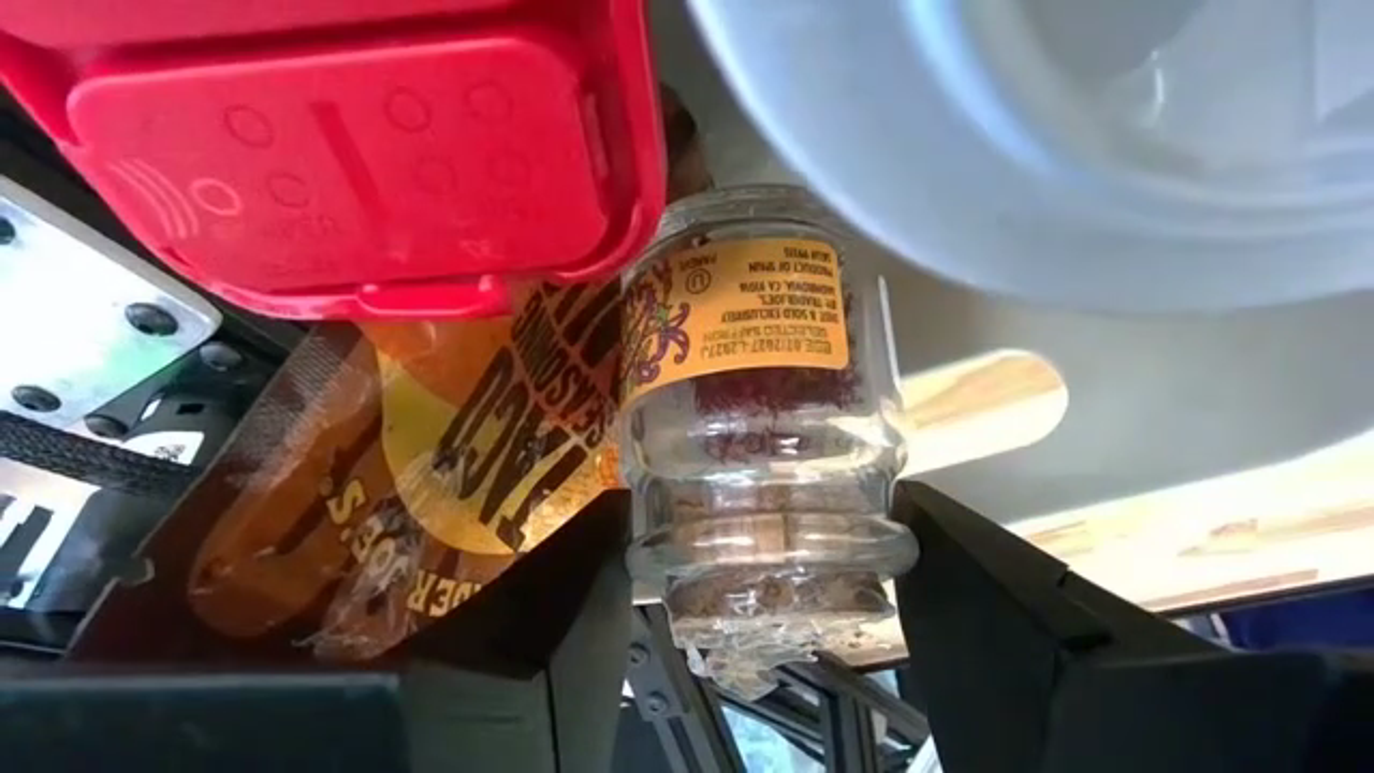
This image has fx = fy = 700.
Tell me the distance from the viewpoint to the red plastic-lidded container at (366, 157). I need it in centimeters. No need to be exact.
5 cm
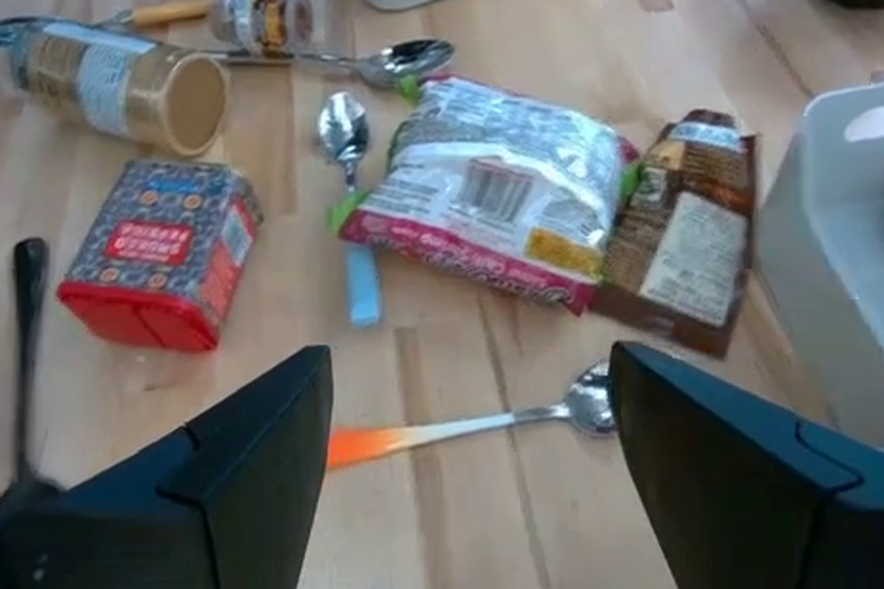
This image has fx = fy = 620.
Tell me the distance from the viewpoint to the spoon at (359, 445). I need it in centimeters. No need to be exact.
27 cm
